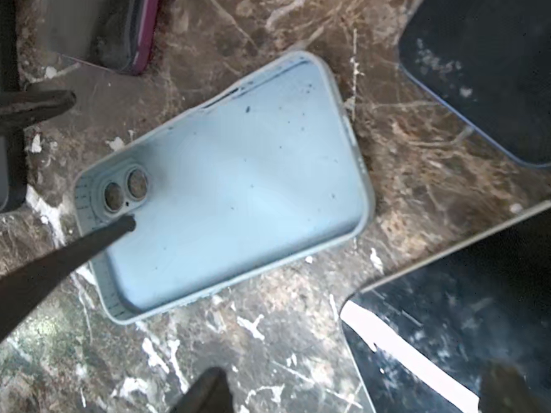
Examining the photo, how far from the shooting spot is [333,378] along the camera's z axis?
184mm

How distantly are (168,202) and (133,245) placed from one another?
0.102ft

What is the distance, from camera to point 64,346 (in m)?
0.271

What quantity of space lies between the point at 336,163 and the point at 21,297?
11.7cm

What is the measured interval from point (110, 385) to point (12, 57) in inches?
7.13

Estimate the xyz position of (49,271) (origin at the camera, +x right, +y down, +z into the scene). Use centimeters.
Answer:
(-7.8, 2.0, 17.3)

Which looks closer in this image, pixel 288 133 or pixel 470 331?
pixel 470 331

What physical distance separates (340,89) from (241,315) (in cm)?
10.6

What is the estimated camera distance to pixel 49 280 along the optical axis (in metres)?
0.173

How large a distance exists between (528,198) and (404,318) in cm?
6.1

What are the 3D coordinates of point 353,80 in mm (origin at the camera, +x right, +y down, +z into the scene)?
(33, -48, 164)

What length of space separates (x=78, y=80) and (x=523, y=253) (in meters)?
0.235

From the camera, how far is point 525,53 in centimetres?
12.4

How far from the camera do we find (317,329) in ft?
0.609

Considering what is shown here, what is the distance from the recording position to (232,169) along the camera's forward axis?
0.646 ft

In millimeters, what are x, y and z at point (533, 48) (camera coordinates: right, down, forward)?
(86, -49, 122)

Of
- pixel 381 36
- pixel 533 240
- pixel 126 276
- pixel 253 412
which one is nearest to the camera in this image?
pixel 533 240

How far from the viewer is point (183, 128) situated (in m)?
0.209

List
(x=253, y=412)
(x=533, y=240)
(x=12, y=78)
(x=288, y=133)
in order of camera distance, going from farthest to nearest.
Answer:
(x=12, y=78) → (x=253, y=412) → (x=288, y=133) → (x=533, y=240)

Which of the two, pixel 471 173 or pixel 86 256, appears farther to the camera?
pixel 86 256

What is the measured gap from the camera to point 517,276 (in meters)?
0.134

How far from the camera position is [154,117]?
0.728 ft

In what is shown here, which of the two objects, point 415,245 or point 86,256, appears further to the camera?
point 86,256
